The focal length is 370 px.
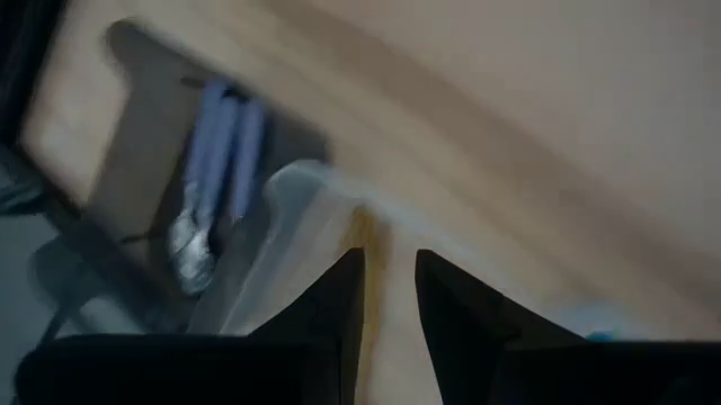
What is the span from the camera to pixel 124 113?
9.62 inches

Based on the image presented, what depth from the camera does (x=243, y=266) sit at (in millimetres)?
274

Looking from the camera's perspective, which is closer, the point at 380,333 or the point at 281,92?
the point at 380,333

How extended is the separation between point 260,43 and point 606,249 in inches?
10.42

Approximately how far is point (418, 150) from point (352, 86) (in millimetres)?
64

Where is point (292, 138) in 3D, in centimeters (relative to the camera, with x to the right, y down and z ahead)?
(-5.1, -4.8, 26.3)

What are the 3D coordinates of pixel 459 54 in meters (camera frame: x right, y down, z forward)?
(0.058, -0.092, 0.221)

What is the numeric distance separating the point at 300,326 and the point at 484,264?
0.590ft

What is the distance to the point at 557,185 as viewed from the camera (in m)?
0.204

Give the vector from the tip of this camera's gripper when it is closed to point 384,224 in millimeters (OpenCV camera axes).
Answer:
(4, -7, 131)

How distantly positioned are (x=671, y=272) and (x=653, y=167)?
2.19 inches

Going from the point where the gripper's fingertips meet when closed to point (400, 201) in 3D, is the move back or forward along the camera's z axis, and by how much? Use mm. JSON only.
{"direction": "forward", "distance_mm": 128}

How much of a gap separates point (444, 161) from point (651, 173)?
0.108 meters

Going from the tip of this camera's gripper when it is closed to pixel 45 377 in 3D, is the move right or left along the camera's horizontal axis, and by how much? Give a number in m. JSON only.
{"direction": "left", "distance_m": 0.040}

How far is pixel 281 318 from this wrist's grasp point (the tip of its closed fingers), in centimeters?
5.2

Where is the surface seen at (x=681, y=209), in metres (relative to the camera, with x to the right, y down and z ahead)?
(0.163, 0.002, 0.184)

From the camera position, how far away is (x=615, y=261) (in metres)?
0.195

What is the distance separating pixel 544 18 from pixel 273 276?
243mm

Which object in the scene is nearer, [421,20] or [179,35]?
[421,20]

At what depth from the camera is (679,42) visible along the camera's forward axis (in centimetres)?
18.2

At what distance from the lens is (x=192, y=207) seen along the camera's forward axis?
28.3 cm

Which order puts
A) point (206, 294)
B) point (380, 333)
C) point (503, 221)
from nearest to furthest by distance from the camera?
point (503, 221)
point (380, 333)
point (206, 294)

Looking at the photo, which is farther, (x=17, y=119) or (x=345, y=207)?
(x=17, y=119)

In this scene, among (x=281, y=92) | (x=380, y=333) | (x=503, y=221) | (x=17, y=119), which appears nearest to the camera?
(x=503, y=221)

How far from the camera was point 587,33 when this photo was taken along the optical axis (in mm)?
196

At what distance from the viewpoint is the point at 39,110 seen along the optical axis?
36.5 centimetres

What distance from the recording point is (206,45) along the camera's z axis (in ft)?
0.947
